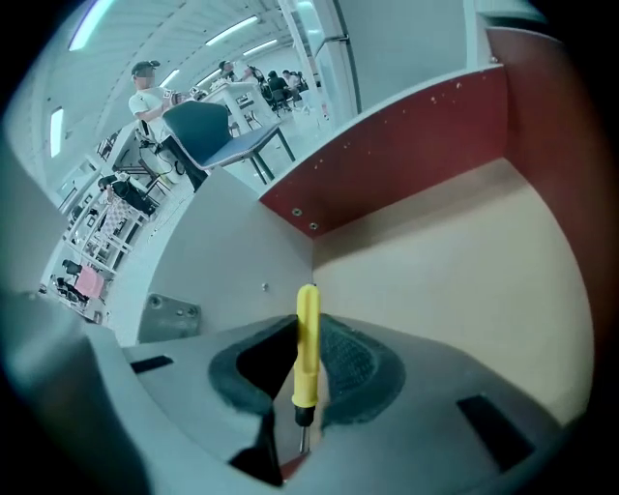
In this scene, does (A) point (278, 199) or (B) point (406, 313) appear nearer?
(B) point (406, 313)

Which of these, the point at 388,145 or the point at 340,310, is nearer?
the point at 388,145

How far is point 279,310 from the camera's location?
0.136m

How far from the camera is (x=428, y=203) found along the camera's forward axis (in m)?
0.119

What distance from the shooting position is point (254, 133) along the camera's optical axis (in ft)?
2.255

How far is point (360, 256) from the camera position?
15.2 centimetres

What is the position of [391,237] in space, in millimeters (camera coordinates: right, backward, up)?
(84, -136, 8)

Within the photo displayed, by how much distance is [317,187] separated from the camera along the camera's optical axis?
13.7 cm

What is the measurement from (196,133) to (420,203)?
1.018 meters

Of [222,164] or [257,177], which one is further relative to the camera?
[257,177]

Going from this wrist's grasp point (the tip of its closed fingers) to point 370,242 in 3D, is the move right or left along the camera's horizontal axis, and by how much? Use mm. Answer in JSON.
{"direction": "right", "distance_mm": 74}

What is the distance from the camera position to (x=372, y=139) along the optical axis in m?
0.095

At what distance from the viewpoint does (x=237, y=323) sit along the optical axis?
4.14 inches

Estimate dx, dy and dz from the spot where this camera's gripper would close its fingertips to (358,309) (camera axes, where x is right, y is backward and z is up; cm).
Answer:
(5.6, -2.5, -1.0)

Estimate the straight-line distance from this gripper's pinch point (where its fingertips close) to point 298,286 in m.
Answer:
0.058

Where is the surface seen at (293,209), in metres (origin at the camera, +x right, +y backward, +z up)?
(-0.017, -0.163, 0.041)

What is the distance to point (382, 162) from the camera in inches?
4.33

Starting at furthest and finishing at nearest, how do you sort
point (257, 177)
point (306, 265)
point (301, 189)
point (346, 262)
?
point (257, 177), point (306, 265), point (346, 262), point (301, 189)

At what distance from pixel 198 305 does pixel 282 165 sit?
1379mm

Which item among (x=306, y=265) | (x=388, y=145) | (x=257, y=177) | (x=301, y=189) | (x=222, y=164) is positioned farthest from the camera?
(x=257, y=177)

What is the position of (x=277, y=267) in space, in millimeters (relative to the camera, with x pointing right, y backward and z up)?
(-33, -150, -23)

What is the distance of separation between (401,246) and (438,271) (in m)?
0.040

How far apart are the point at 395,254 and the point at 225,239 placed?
156mm

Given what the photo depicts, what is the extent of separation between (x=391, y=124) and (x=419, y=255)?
111 mm

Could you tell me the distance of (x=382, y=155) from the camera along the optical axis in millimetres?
104

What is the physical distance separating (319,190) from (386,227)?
0.079m
